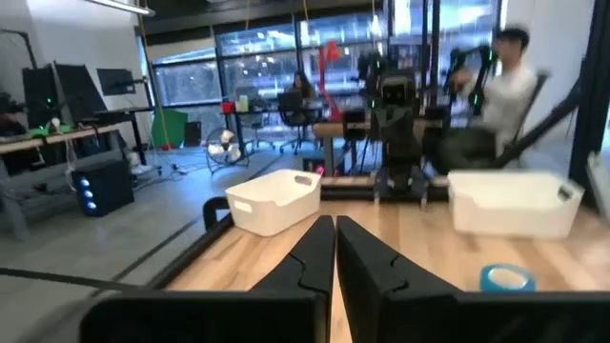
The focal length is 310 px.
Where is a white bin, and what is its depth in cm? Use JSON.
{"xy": [268, 209], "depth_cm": 60.7}
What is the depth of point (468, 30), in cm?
382.4
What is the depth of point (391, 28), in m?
4.065
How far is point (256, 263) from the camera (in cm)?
53.5
